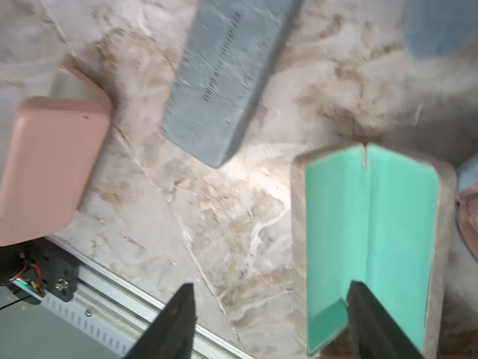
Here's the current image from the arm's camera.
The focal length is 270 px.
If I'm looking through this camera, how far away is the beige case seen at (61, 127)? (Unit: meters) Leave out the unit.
0.229
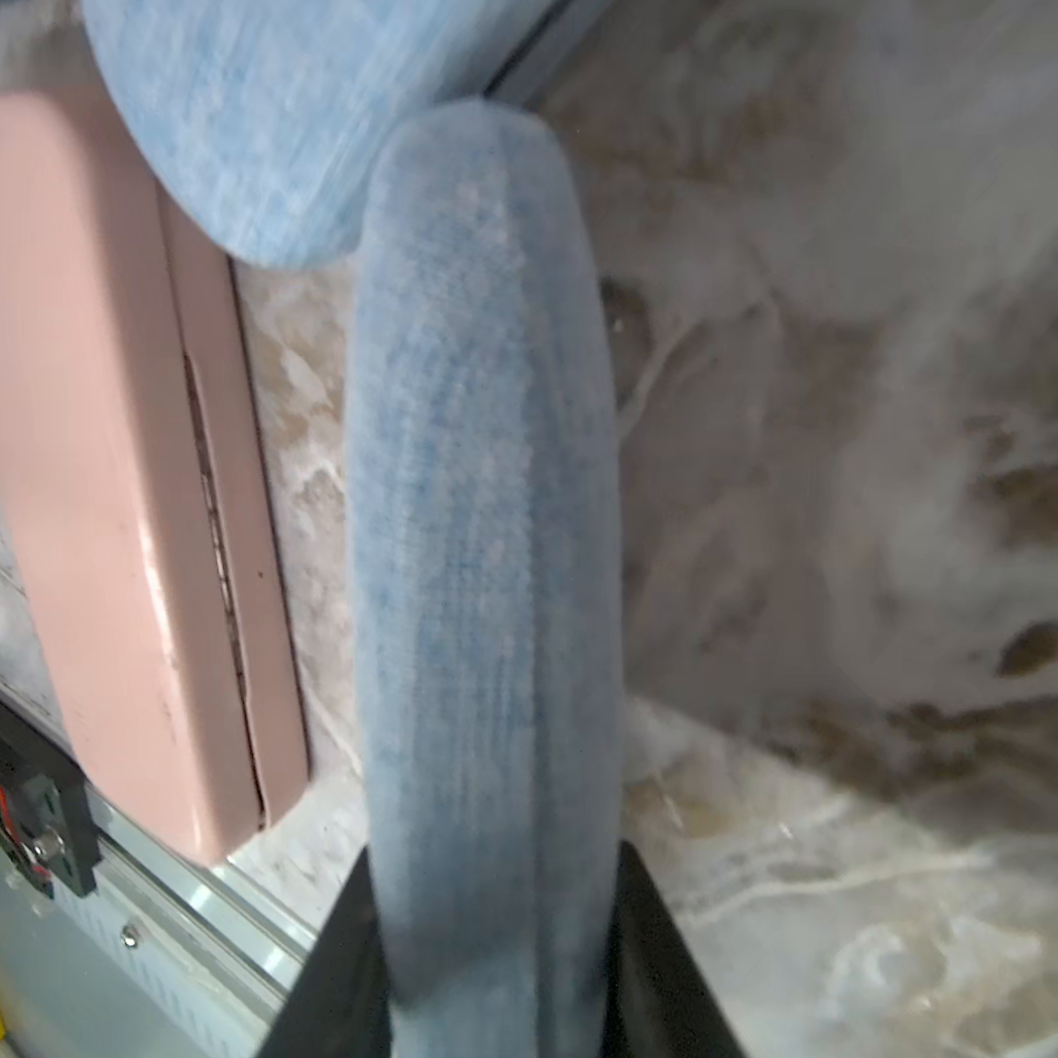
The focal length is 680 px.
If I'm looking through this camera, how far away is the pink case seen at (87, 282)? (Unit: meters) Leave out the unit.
0.115
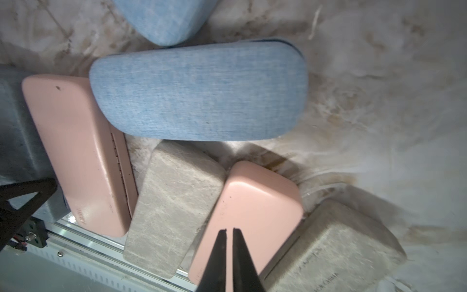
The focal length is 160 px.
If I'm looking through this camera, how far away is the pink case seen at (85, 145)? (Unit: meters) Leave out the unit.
0.145
